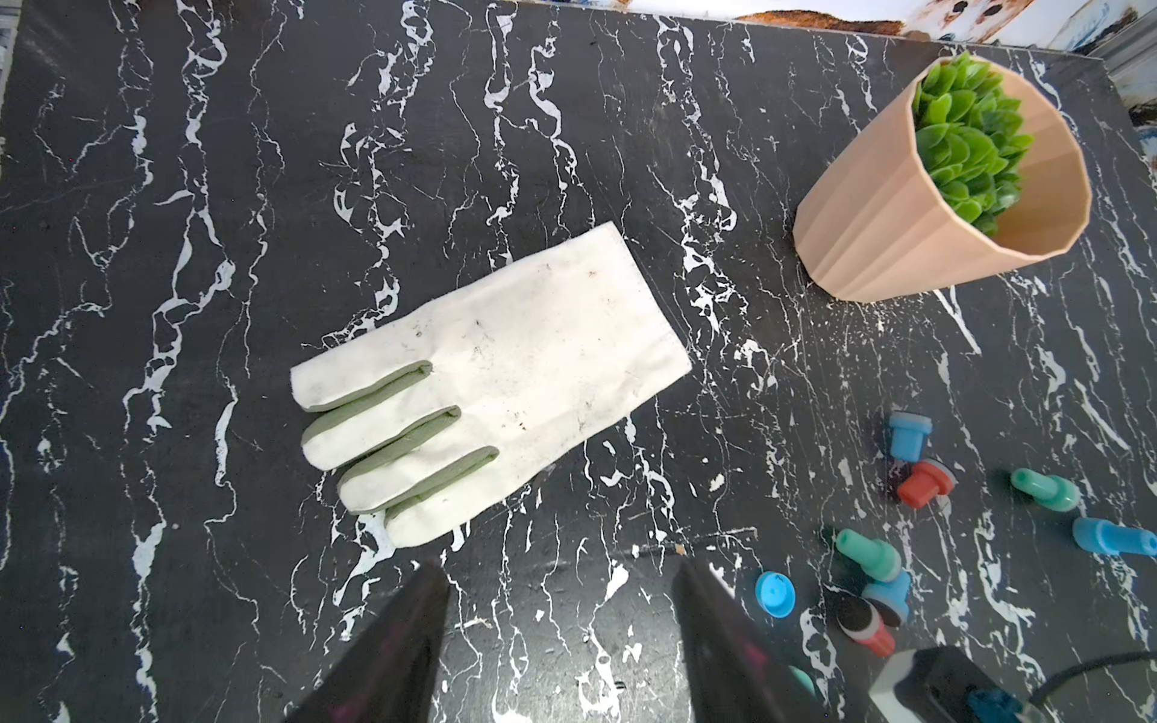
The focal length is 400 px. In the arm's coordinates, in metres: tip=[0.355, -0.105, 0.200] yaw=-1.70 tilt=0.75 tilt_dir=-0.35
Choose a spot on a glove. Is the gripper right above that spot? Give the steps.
Glove: pixel (501, 376)
Spot straight below the gripper: (512, 508)
Offset right in the picture ≈ -0.010 m
Offset up in the picture ≈ 0.082 m
Picture right, in the arm's axes = (cos(yaw), sin(yaw)) = (cos(-1.70), sin(-1.70)) = (-0.129, -0.992)
Picture up, in the arm's axes = (-sin(yaw), cos(yaw)) = (0.992, -0.129)
Move = offset right × picture right + offset up × picture up = -0.010 × (-0.129, -0.992) + 0.082 × (0.992, -0.129) = (0.083, -0.001) m
Target = tip + move = (0.355, -0.105) + (0.083, -0.001) = (0.438, -0.106) m
Distance to move = √(0.083² + (-0.001)²) = 0.083 m
Lined up (within 0.02 m)? 0.083 ≥ 0.02, so no
